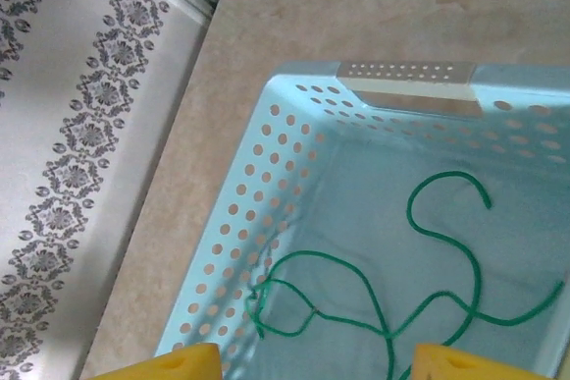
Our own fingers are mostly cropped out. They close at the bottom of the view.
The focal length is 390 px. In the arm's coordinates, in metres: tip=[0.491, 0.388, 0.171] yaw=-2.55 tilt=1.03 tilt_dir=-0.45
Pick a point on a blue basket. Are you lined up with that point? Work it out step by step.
Blue basket: at (294, 164)
Going straight down, the gripper lands at: (498, 365)
Gap right in the image ~ -0.110 m
Gap up in the image ~ 0.143 m
Image right, in the arm's axes = (cos(yaw), sin(yaw)) = (cos(-2.55), sin(-2.55)) = (-0.830, -0.558)
Image up, in the arm's axes = (-sin(yaw), cos(yaw)) = (0.558, -0.830)
Move = gap right * image right + gap up * image up = -0.110 * (-0.830, -0.558) + 0.143 * (0.558, -0.830) = (0.171, -0.057) m
New position = tip + move = (0.491, 0.388) + (0.171, -0.057) = (0.662, 0.331) m
Length of the move = sqrt(0.171**2 + (-0.057)**2) = 0.180 m
Lined up (within 0.02 m)? 0.180 >= 0.02, so no
